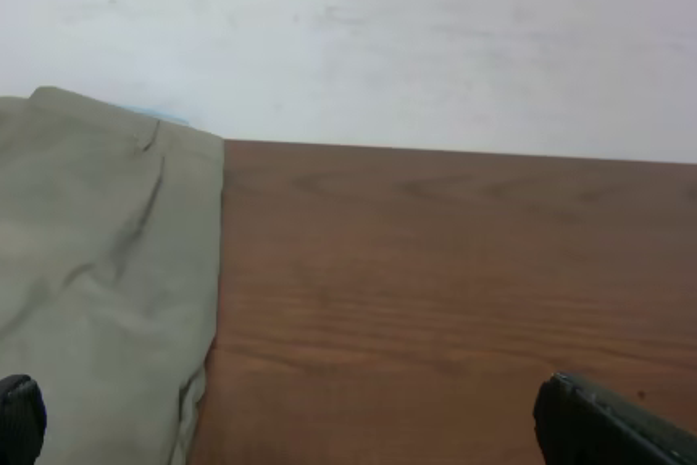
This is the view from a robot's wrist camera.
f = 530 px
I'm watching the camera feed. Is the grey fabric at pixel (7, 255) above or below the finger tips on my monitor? above
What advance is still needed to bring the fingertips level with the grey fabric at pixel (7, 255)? roughly 20.2 centimeters
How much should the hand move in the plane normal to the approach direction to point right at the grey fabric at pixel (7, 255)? left: 17.4 centimeters, then down: 8.9 centimeters
